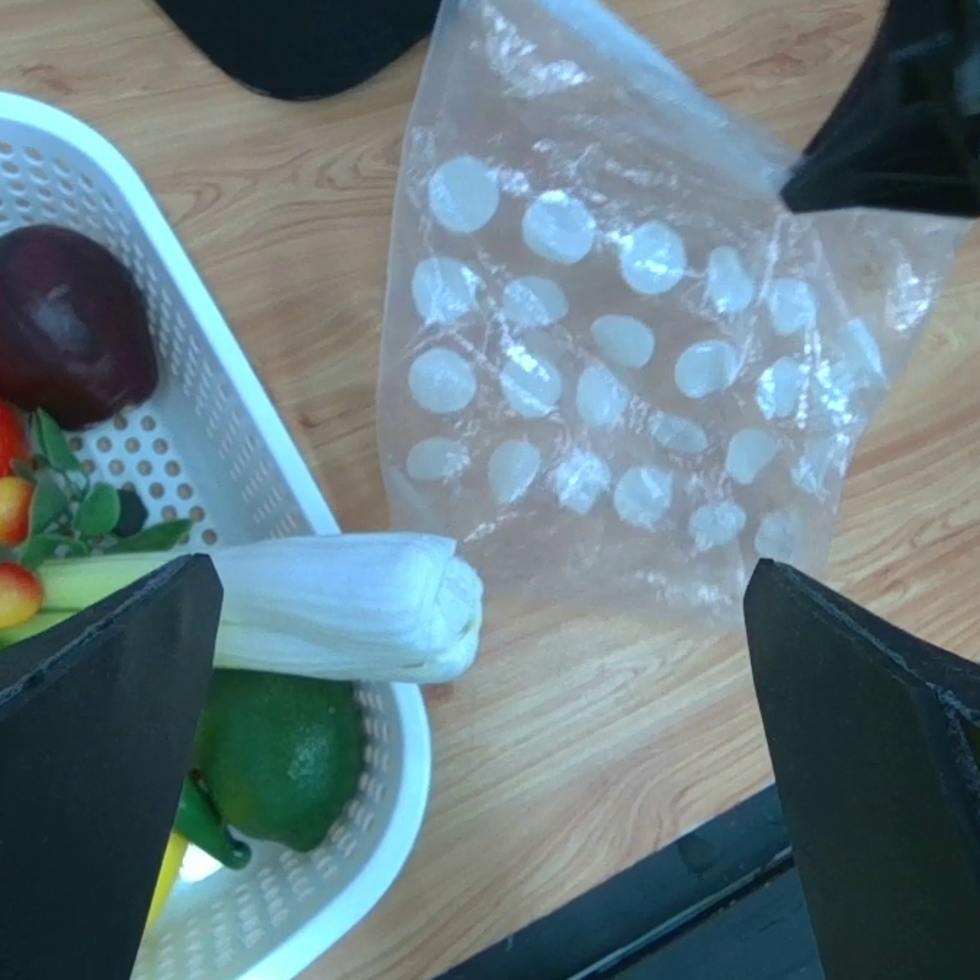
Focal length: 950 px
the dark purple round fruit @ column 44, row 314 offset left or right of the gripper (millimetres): left 172
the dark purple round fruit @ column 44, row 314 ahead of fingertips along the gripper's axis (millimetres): 196
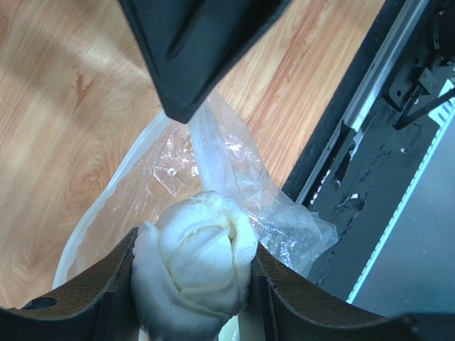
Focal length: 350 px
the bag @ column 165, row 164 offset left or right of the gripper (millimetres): left 25
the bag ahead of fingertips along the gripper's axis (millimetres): 124
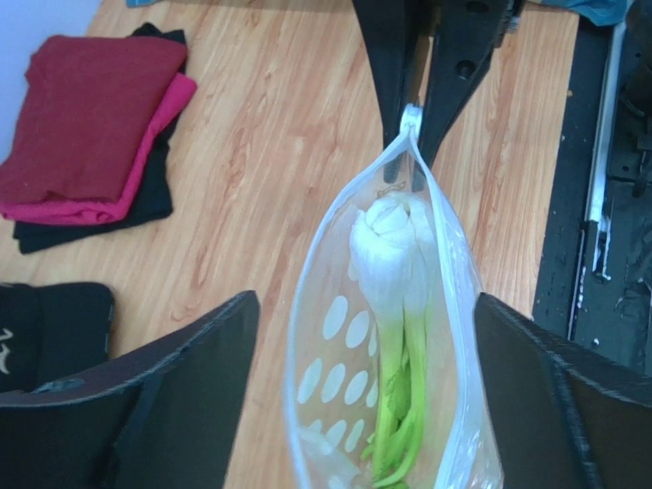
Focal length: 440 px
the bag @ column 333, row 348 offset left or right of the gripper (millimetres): left 18
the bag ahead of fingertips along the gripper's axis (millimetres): 29
